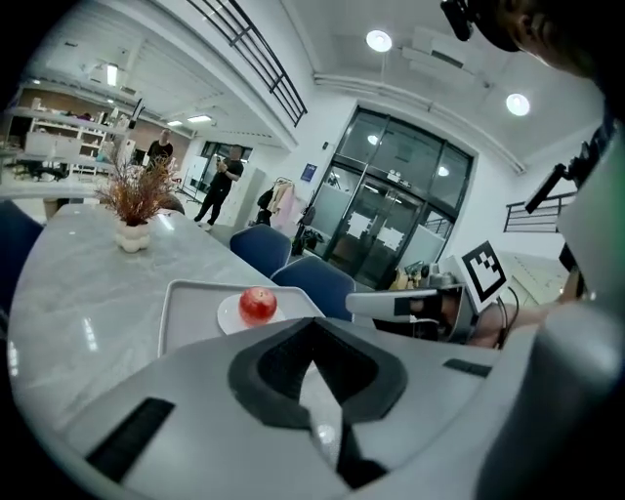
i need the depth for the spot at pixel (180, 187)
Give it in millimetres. 4404 mm
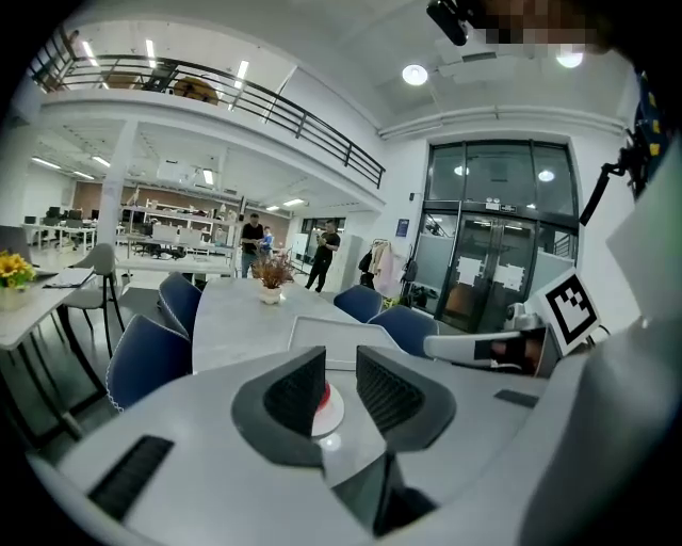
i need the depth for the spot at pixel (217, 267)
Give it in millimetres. 2481 mm
